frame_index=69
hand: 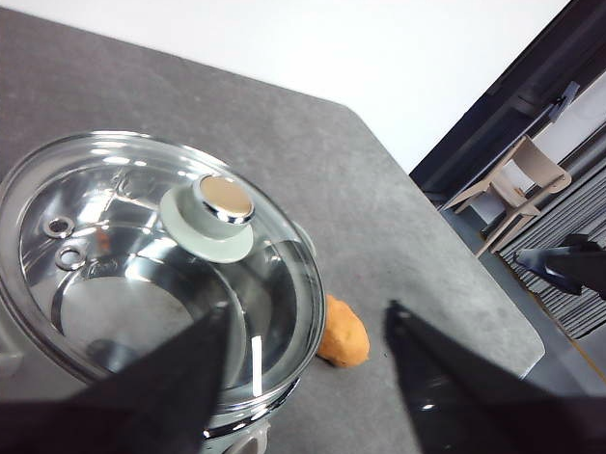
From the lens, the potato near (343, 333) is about 49.5 centimeters away.
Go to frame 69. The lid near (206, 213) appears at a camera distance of 27.8 centimeters.
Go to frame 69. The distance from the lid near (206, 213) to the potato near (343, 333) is 27.4 centimeters.
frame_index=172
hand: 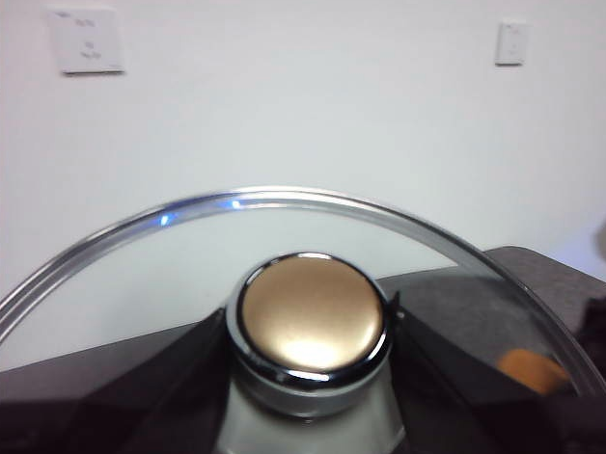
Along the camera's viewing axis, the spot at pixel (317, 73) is 79.2 centimeters out.
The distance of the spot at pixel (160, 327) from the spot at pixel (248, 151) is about 37.7 centimeters.
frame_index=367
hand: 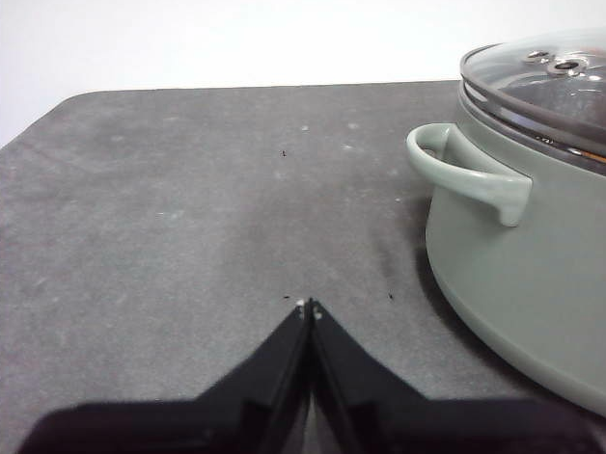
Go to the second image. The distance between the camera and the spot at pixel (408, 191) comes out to 97.8 centimeters.
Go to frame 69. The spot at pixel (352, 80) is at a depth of 113.6 centimeters.
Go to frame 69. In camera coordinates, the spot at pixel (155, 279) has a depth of 42.4 centimeters.
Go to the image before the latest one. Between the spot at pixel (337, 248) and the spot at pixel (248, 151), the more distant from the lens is the spot at pixel (337, 248).
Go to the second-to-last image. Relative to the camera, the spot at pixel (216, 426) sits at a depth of 10.8 centimeters.
